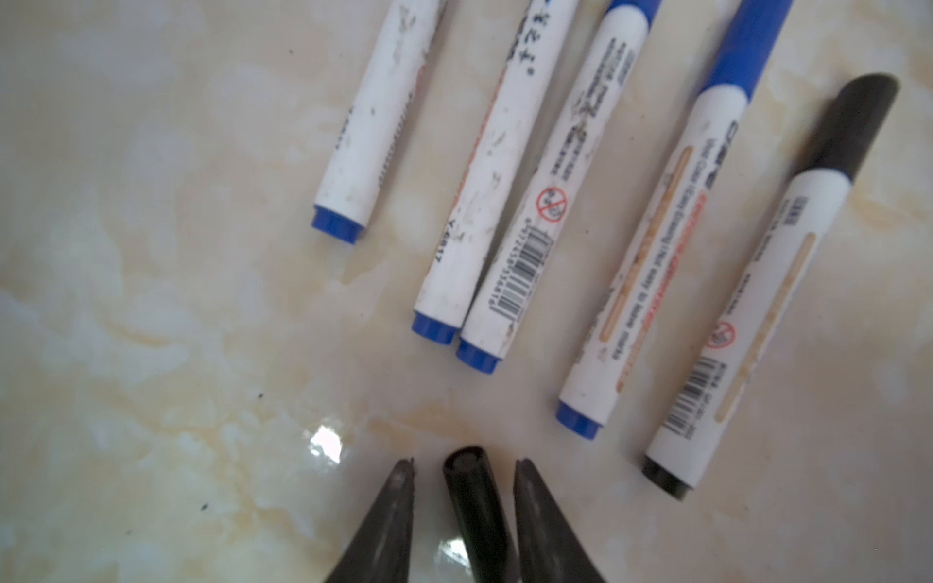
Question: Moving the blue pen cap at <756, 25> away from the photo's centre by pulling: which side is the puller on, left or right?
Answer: right

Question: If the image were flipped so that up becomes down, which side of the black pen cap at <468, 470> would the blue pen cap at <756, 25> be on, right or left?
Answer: right

